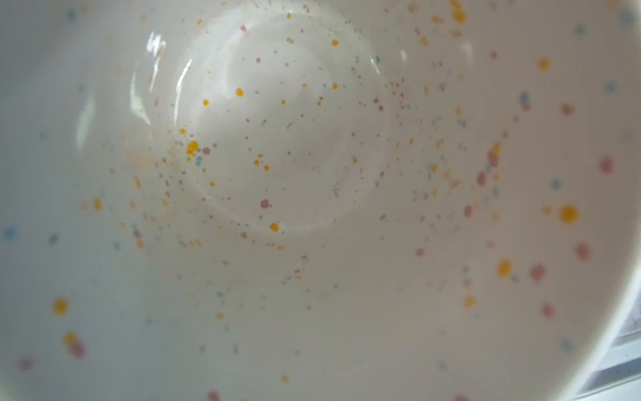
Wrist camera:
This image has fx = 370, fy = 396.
estimated depth of the point at <336, 81>: 12 centimeters
the point at <247, 163>–the point at <274, 44> distance: 4 centimeters
lens-to-point at <615, 380> distance: 19 centimeters
real distance the point at <210, 113> to the point at <336, 81>: 4 centimeters
camera depth of the point at <247, 163>: 12 centimeters
